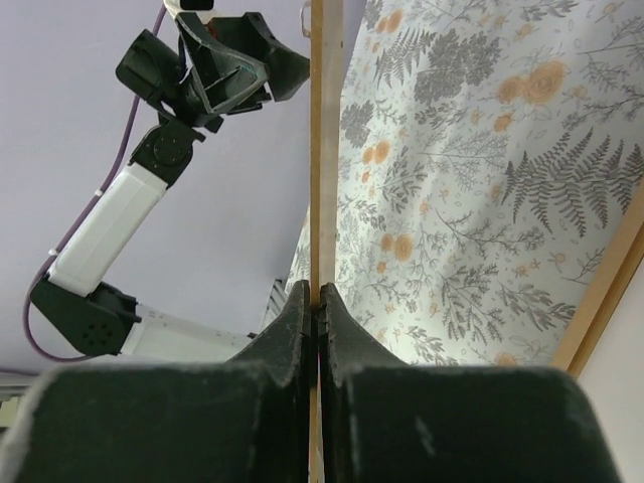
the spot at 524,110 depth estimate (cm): 43
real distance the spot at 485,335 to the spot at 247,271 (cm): 63
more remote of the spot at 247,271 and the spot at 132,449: spot at 247,271
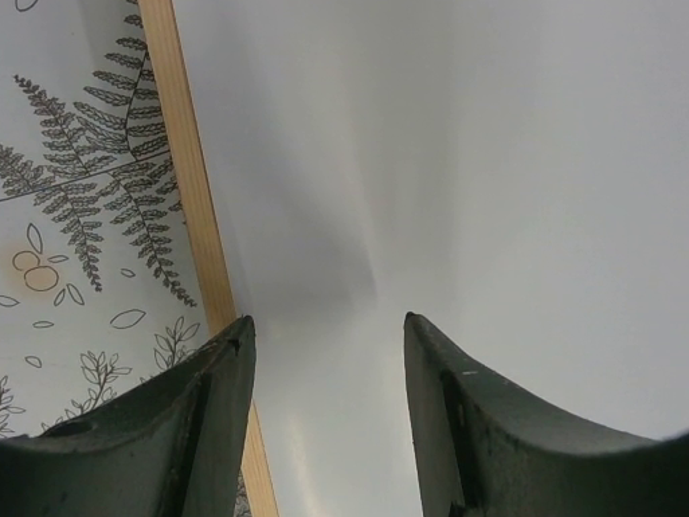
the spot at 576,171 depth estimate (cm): 18
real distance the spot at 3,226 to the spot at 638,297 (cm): 22
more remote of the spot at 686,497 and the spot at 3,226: spot at 3,226
